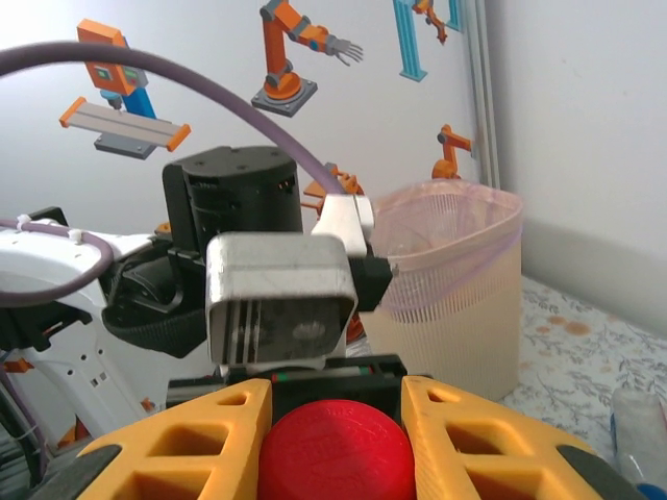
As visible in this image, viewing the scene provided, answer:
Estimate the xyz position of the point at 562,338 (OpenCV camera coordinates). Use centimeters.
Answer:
(40.3, 15.7, 72.1)

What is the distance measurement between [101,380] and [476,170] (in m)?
0.819

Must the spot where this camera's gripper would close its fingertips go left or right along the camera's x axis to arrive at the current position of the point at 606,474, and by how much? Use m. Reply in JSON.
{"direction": "right", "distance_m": 0.037}

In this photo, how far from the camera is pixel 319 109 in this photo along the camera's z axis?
2.509 ft

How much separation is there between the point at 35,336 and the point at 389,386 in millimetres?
388

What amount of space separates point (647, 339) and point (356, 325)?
52.9 cm

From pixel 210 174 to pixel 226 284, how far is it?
9.7cm

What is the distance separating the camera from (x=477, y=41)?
31.79 inches

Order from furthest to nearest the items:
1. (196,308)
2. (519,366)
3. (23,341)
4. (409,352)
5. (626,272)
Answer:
(626,272) → (519,366) → (409,352) → (23,341) → (196,308)

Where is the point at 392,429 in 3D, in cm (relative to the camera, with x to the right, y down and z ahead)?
(1.1, 3.5, 7.9)

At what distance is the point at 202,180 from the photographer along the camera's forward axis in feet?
0.625

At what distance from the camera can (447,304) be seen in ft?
1.704

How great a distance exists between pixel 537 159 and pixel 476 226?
1.022 ft

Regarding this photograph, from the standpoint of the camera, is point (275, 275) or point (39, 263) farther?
point (39, 263)

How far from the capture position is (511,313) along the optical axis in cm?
58.2

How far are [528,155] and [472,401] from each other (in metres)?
0.914

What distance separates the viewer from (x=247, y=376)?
161 mm

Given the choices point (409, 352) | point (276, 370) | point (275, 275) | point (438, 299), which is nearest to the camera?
point (275, 275)

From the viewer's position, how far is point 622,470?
1.510 feet

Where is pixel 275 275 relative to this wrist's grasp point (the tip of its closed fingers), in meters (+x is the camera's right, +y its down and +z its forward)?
(-0.017, -0.027, 0.019)

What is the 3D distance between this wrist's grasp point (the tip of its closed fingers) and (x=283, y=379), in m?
0.067

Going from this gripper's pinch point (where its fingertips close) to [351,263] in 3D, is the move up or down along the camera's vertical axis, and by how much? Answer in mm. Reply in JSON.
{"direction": "up", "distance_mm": 30}

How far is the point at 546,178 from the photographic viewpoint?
2.792 feet

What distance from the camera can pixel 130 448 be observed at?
6.3 cm

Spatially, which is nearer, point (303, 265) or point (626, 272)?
point (303, 265)

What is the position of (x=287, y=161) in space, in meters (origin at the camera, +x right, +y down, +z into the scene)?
(-0.023, -0.042, 0.198)

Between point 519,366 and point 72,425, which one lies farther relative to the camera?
point 72,425
